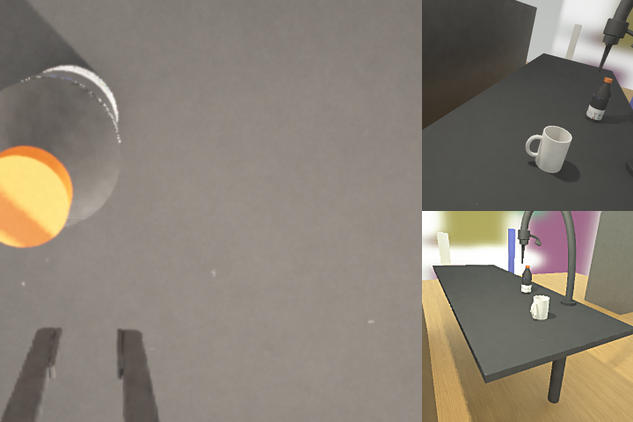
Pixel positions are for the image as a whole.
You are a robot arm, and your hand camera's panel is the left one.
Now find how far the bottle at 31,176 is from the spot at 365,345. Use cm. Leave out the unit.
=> 37.8
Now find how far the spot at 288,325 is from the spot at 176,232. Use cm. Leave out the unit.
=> 13.7
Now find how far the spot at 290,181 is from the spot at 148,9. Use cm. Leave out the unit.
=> 15.9
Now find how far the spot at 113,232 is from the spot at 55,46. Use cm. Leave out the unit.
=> 14.0
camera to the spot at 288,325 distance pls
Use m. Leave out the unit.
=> 0.394
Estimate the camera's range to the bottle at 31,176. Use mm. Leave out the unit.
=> 120
